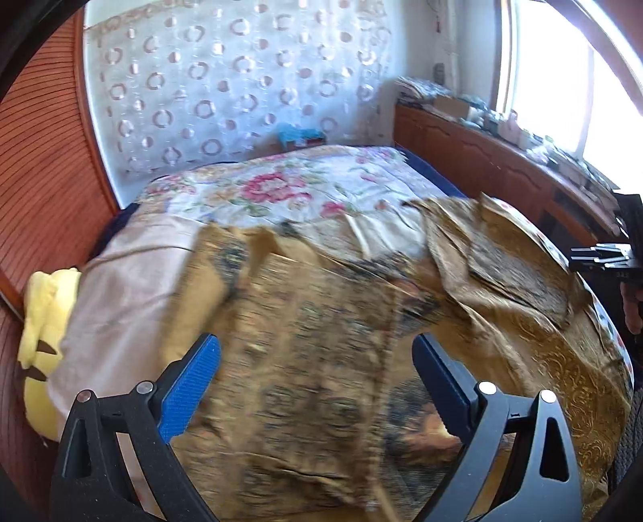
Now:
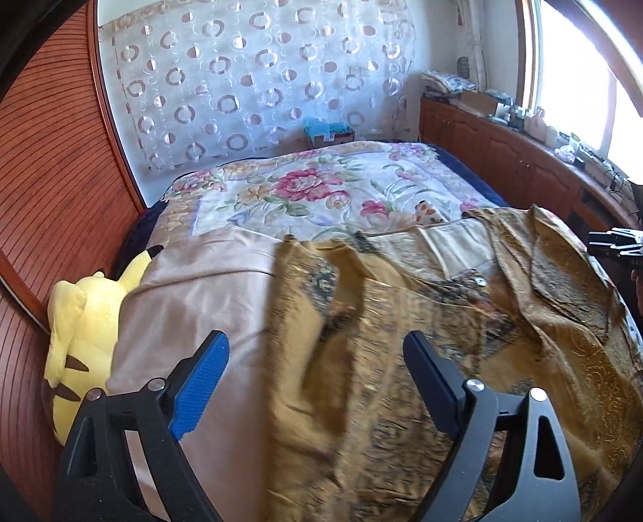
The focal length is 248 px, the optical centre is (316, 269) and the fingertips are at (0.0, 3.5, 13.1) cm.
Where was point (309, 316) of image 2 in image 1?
[212, 283]
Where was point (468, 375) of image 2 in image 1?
[378, 351]
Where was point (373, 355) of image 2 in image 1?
[262, 318]
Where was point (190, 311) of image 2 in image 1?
[122, 279]
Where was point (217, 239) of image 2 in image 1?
[155, 223]
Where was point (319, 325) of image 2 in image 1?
[221, 291]
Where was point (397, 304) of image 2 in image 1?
[296, 276]
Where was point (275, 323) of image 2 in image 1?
[180, 286]
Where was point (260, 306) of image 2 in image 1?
[174, 274]
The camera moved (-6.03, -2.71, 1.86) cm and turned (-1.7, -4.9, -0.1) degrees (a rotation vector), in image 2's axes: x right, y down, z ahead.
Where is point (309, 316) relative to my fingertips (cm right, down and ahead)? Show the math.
Same point in image 1: (212, 283)
Lens distortion: too large to triangulate
Depth: about 16.7 cm
Right of the camera: about -0.4 cm
Down from the camera: about 3.3 cm
Offset = (right, down, depth) - fingertips = (-0.4, 3.3, 16.7) - (0.0, 3.5, 13.1) = (-0.4, -0.2, 3.6) cm
Would closing now pinch that exact spot? no
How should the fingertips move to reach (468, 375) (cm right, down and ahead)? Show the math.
Same point in image 1: (378, 351)
Lens distortion: too large to triangulate
Depth: about 15.3 cm
Right of the camera: about 11.8 cm
Down from the camera: about 8.3 cm
Offset = (right, down, depth) - fingertips = (11.8, 8.3, 15.3) - (0.0, 3.5, 13.1) = (11.8, 4.8, 2.2) cm
Would closing now pinch that exact spot? no
